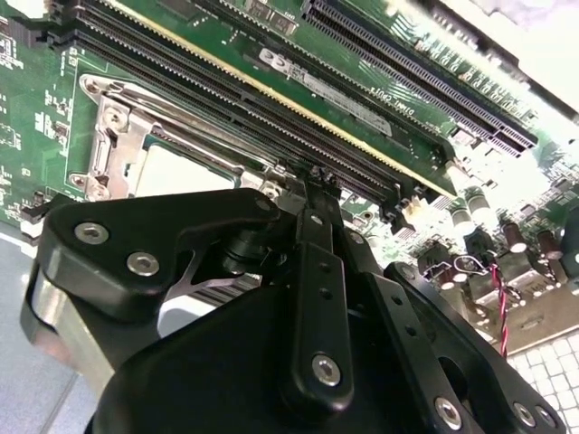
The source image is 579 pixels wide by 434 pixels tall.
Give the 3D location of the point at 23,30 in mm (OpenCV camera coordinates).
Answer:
(-80, -56, 108)

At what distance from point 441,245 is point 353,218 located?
0.146ft

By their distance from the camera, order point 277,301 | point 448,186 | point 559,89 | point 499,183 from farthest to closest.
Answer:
point 499,183
point 448,186
point 277,301
point 559,89

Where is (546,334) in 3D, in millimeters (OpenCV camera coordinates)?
(110, 51, 151)

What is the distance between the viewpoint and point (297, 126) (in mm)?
134

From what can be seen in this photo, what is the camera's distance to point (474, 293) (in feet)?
0.575

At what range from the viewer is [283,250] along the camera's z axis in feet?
0.374

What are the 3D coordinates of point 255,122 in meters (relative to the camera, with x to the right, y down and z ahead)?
(-0.012, -0.035, 0.136)

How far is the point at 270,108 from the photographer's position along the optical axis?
131 millimetres

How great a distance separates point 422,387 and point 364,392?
11 millimetres

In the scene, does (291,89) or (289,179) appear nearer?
(291,89)

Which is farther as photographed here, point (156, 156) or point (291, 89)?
point (156, 156)

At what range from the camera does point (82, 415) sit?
0.171 m

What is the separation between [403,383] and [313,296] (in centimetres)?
2.5

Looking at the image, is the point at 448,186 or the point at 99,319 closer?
the point at 99,319

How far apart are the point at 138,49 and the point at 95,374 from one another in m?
0.105

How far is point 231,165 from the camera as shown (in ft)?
0.493

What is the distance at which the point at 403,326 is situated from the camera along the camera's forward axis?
0.269ft

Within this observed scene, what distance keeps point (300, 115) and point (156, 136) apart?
5.9 cm

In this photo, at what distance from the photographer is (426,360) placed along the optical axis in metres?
0.075

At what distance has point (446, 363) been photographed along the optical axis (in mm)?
91

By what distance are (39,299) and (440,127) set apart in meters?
0.131

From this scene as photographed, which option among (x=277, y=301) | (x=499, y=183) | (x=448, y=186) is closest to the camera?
(x=277, y=301)
